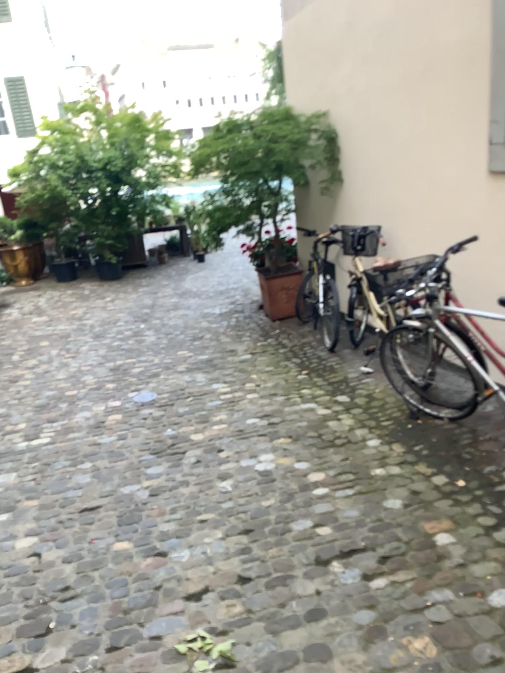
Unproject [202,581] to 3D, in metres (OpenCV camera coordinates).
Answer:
(-0.20, 1.02, 2.24)

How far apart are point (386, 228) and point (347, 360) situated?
1184 millimetres

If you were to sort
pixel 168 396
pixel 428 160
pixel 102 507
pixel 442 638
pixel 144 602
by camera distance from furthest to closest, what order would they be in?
1. pixel 168 396
2. pixel 428 160
3. pixel 102 507
4. pixel 144 602
5. pixel 442 638

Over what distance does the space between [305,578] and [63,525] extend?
1.26 m

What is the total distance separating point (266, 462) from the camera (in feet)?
10.4

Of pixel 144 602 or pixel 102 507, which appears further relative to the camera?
pixel 102 507

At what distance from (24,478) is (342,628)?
6.98ft

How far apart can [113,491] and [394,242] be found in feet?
9.81

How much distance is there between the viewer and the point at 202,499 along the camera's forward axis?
2.84m

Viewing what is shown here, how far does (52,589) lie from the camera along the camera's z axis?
2273mm

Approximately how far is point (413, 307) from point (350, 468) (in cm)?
102

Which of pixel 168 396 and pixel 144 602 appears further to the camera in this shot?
pixel 168 396

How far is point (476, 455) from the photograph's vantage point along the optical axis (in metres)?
2.99

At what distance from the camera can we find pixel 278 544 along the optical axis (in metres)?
2.42

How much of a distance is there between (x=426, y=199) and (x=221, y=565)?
9.62 feet

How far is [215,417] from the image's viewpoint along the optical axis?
3.89m

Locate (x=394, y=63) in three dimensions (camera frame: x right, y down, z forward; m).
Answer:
(1.07, -1.99, 4.12)

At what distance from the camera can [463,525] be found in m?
2.41

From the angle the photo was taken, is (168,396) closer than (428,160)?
No

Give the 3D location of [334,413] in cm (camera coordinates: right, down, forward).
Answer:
(57, 58, 380)

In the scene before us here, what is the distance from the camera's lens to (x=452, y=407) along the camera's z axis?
354cm

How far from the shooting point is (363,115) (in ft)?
15.7

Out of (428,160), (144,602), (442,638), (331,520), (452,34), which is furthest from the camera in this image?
(428,160)
